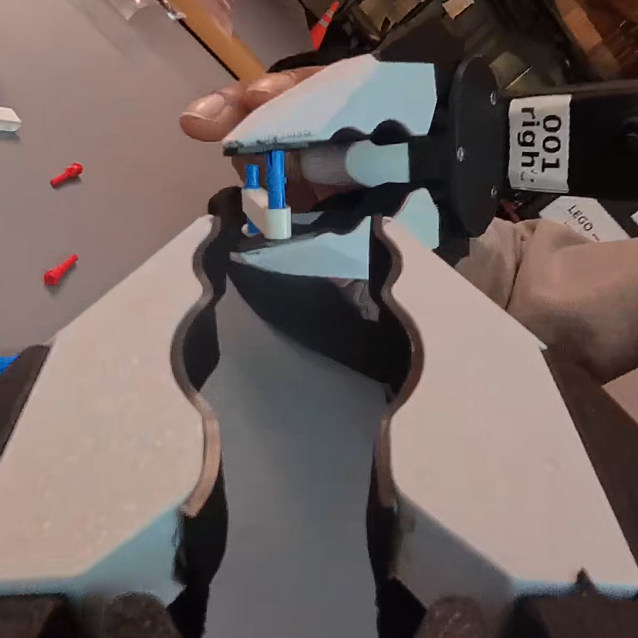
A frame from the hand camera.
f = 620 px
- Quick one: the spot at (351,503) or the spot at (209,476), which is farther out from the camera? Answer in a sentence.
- In this photo, of the spot at (209,476) and the spot at (351,503), the more distant one is the spot at (351,503).
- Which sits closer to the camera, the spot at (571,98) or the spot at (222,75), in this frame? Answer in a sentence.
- Comparing the spot at (571,98) with the spot at (222,75), the nearer to the camera is the spot at (571,98).
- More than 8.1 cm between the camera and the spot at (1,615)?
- No.
